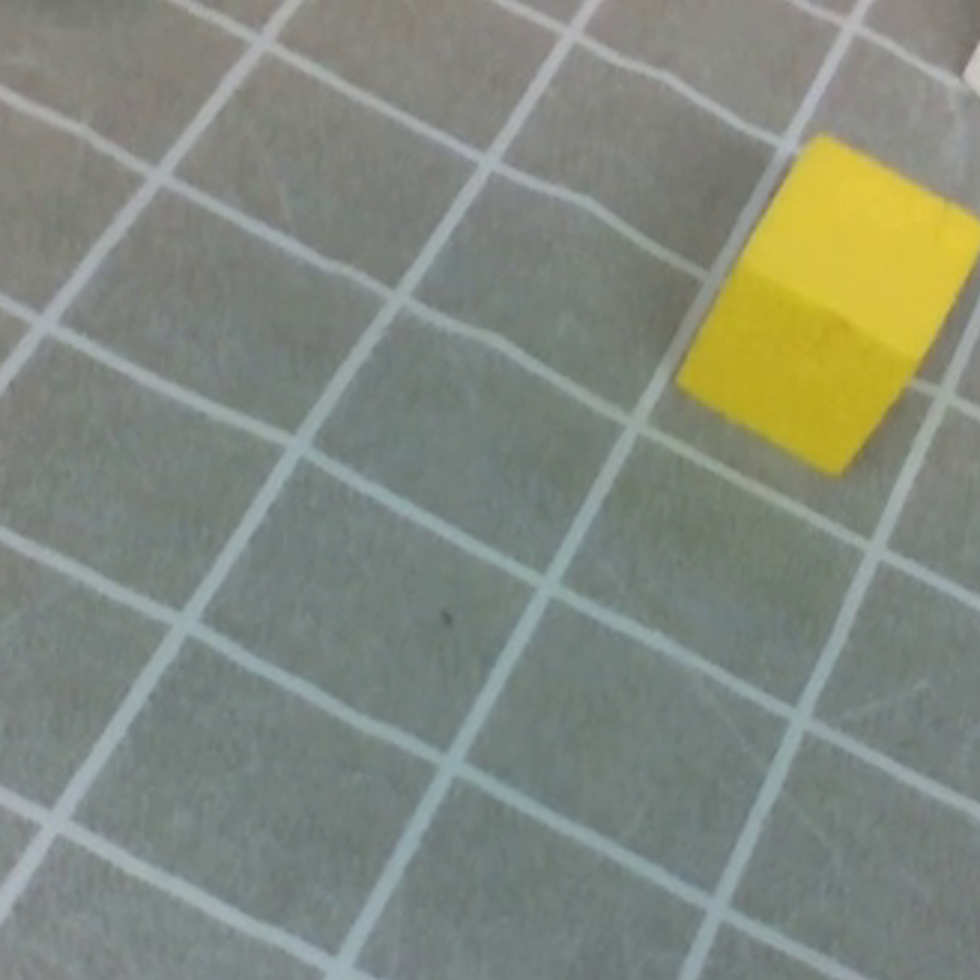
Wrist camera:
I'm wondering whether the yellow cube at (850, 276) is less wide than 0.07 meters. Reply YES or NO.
YES
